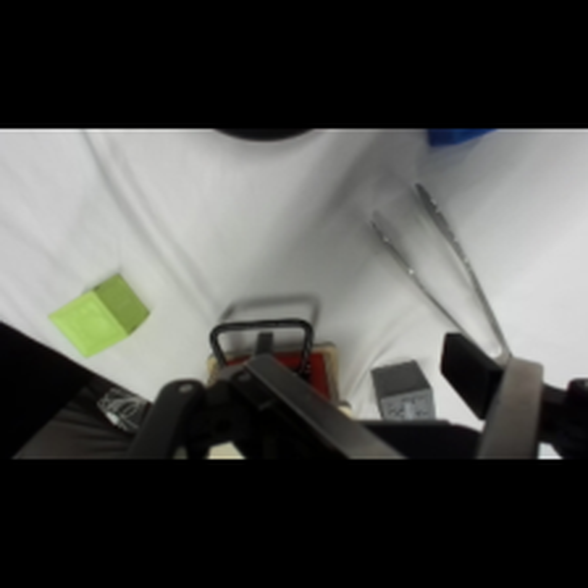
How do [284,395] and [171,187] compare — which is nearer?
[284,395]

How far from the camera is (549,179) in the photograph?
0.308 m

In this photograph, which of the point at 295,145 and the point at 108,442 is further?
the point at 108,442

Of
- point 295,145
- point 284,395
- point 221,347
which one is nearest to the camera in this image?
point 284,395

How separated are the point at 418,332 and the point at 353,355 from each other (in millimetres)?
82

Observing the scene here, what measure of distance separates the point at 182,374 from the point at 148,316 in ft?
0.276

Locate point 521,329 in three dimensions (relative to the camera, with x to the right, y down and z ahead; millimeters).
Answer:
(264, 37, 371)

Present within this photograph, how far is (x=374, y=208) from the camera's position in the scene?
31.9 cm

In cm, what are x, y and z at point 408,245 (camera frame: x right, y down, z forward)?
(11.9, -5.5, 33.3)

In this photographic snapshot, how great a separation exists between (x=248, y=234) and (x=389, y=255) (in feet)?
0.496

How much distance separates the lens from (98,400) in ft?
2.116

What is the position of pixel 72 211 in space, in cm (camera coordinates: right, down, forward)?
(-22.5, -8.8, 32.1)

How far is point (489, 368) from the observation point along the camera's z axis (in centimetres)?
11.3

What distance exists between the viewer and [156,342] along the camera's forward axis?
378 millimetres

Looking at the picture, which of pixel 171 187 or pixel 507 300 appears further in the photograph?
pixel 507 300

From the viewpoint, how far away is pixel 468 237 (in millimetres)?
330

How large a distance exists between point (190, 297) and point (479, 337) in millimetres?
338

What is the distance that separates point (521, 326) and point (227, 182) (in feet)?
1.200

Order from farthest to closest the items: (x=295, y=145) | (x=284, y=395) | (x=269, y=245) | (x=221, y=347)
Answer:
1. (x=221, y=347)
2. (x=269, y=245)
3. (x=295, y=145)
4. (x=284, y=395)

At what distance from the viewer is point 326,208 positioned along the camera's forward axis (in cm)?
31.9

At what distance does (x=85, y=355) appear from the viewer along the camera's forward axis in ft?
1.074

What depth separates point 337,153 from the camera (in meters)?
0.300

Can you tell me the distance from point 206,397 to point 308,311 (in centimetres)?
26.2
